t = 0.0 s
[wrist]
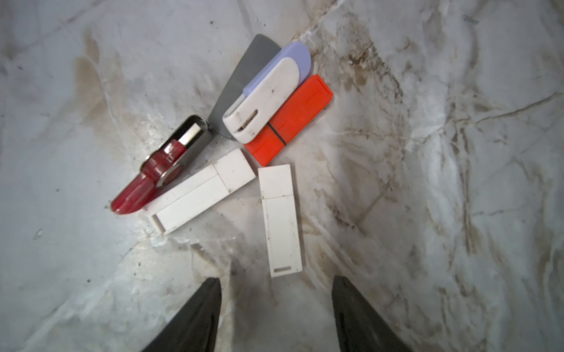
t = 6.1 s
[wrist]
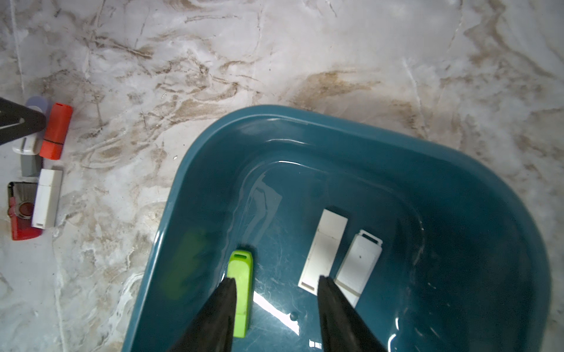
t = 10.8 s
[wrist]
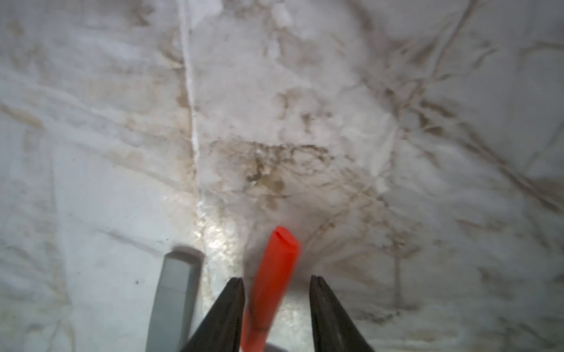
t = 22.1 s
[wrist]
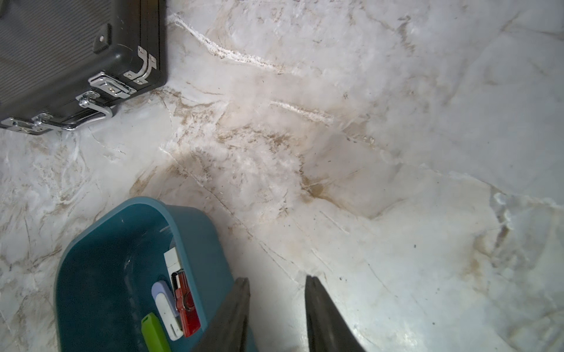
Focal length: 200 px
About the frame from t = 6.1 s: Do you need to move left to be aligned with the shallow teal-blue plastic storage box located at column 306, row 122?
No
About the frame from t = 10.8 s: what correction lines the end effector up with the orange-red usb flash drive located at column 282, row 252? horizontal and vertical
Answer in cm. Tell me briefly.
Go 0.1 cm to the right and 1.6 cm up.
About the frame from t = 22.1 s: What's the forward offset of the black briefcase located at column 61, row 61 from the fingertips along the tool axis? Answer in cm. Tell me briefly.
It's 20.3 cm.
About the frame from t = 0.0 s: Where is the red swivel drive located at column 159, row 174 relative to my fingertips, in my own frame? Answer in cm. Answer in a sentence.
The red swivel drive located at column 159, row 174 is 5.5 cm to the left, 4.8 cm up and 1.7 cm forward.
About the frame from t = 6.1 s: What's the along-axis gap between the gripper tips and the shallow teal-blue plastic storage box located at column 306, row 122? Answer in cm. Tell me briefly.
About 3.2 cm along the axis.
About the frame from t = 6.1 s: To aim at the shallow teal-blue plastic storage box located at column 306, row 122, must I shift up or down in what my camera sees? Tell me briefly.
That's a move up.
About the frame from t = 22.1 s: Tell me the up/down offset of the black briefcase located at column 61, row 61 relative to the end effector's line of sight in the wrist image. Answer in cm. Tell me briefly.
9.6 cm up in the tool frame.
